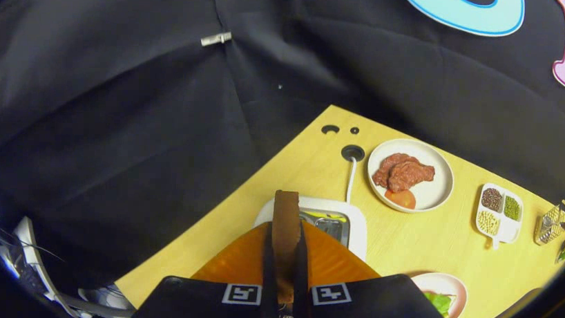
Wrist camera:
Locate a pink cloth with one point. No pink cloth visible
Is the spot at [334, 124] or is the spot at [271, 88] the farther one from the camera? The spot at [271, 88]
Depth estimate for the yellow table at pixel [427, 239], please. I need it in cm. 33.4 centimetres
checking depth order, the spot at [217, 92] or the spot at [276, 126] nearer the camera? The spot at [217, 92]
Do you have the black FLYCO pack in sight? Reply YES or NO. NO
